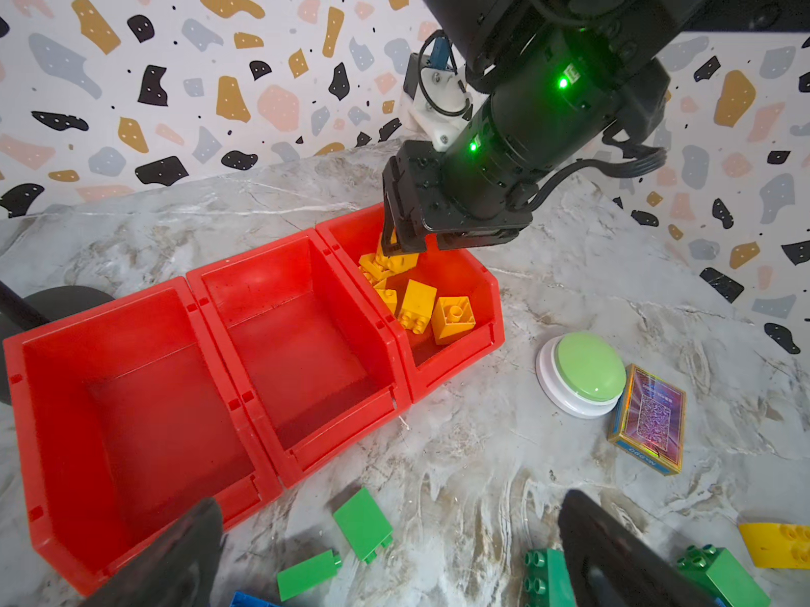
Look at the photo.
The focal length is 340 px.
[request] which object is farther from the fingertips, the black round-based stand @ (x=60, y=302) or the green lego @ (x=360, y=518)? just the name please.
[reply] the black round-based stand
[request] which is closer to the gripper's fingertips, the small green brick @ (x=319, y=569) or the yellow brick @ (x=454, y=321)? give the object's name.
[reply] the small green brick
